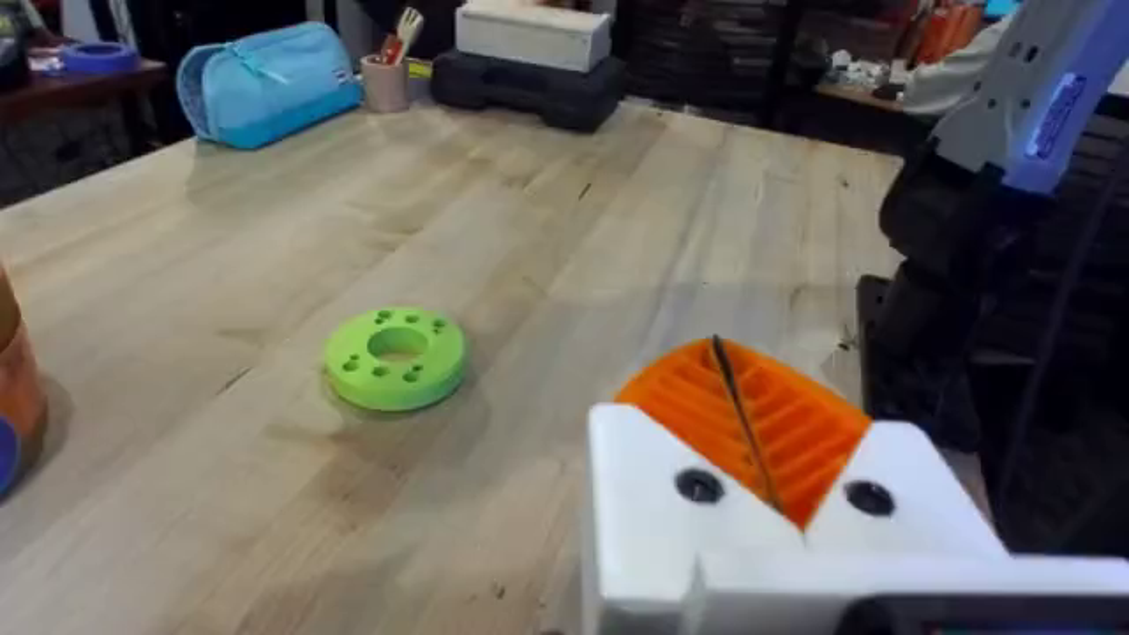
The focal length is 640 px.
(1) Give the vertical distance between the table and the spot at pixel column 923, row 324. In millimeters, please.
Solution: It's 48 mm up.
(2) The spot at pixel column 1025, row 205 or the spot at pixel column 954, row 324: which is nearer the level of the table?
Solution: The spot at pixel column 954, row 324 is lower.
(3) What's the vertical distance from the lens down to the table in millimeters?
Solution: It's 278 mm up.
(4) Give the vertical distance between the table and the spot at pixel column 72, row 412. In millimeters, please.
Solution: Its height is 0 mm.
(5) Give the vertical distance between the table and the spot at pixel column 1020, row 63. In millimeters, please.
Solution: It's 213 mm up.
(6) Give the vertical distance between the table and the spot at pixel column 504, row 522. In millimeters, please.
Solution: Its height is 0 mm.
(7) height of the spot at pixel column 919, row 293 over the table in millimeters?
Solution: It's 66 mm up.
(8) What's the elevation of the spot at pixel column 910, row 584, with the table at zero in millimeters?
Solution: It's 224 mm up.
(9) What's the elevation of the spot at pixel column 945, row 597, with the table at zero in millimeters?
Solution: Its height is 223 mm.
